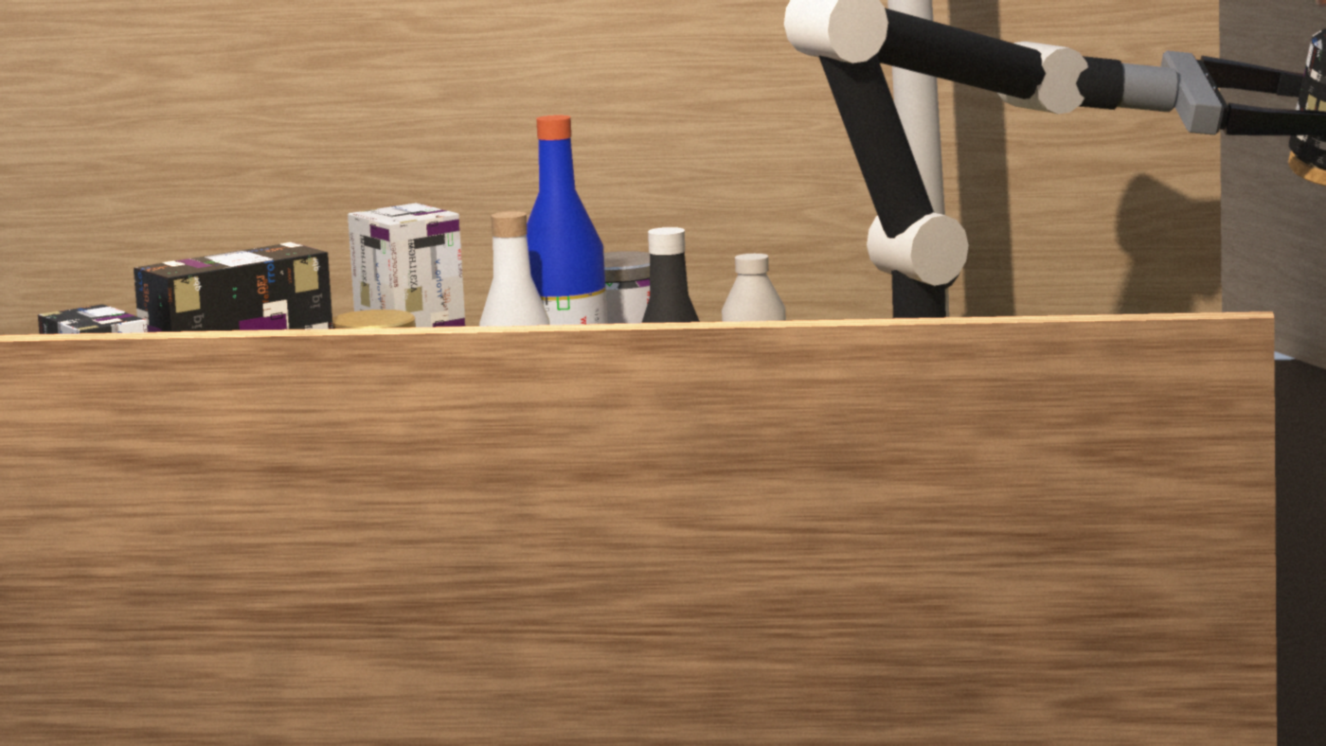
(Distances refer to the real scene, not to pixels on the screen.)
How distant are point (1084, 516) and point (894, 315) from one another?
0.593 metres

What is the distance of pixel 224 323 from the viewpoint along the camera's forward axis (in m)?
2.957

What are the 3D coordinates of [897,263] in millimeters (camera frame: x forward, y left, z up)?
(2957, -199, 93)

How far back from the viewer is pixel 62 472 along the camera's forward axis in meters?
2.500

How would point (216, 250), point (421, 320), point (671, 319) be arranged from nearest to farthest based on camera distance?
point (671, 319)
point (421, 320)
point (216, 250)

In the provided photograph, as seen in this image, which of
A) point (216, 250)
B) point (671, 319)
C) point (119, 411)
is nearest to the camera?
point (119, 411)

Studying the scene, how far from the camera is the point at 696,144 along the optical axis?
3.482 m

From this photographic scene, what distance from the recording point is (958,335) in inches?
94.43

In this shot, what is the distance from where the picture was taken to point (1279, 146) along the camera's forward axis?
24.323ft

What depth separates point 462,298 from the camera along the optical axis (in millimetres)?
3130

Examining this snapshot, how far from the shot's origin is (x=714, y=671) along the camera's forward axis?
2.475 meters

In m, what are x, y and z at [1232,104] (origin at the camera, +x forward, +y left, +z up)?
(3.123, -0.512, 0.241)

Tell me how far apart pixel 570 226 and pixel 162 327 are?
0.362 meters

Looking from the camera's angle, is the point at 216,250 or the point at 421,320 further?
the point at 216,250

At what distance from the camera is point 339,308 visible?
356.5 centimetres

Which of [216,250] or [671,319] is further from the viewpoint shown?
[216,250]

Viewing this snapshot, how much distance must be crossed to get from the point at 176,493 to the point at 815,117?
44.95 inches

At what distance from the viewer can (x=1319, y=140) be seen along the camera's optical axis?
3172mm

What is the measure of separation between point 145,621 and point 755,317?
2.546 ft

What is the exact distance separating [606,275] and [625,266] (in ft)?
0.063

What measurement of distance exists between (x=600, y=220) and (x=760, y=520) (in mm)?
1104

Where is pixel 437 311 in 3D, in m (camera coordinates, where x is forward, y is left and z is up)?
(3.118, 0.203, 0.055)

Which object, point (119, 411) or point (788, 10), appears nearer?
point (119, 411)
